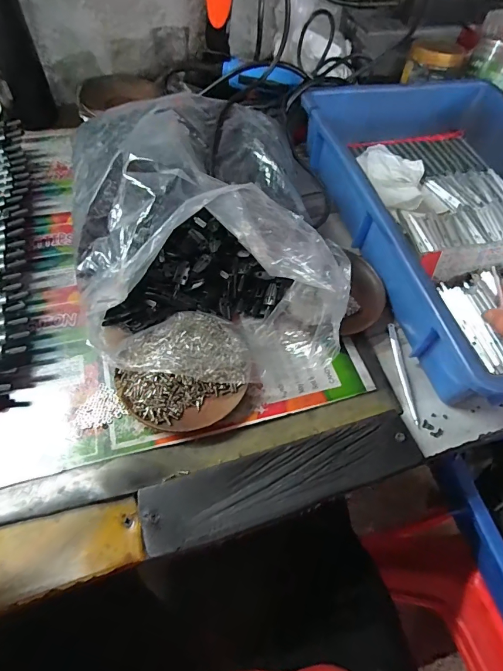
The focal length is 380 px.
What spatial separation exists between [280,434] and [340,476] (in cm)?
5.9

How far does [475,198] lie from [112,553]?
56.6 cm

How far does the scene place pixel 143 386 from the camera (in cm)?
31.6

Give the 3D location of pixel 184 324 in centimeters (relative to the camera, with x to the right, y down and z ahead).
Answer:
(-6.2, -1.0, 35.3)

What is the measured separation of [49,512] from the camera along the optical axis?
0.916ft

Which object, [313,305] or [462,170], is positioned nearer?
[313,305]

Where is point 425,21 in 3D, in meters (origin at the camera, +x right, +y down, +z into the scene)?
(0.270, -0.485, 0.591)

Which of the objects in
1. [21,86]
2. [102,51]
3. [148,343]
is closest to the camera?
[148,343]

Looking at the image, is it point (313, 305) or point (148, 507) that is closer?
point (148, 507)

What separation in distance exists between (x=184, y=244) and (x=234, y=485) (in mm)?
224

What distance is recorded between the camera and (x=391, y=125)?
1.834 ft

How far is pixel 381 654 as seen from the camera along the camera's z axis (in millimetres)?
396

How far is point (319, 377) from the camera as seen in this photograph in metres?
0.357

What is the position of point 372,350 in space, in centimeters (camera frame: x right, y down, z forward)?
(12.1, 1.5, 38.1)

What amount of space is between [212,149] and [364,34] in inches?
14.90

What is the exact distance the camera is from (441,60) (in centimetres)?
52.6

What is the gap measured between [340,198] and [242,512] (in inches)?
14.22

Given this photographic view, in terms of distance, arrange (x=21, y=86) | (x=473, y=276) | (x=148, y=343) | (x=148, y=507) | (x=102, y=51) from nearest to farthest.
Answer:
(x=148, y=507), (x=148, y=343), (x=473, y=276), (x=21, y=86), (x=102, y=51)

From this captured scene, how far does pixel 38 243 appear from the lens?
0.417 m

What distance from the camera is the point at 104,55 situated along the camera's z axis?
21.19 inches

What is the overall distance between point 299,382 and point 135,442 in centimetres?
15.2

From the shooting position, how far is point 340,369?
1.199 ft

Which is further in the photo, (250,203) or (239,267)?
(239,267)
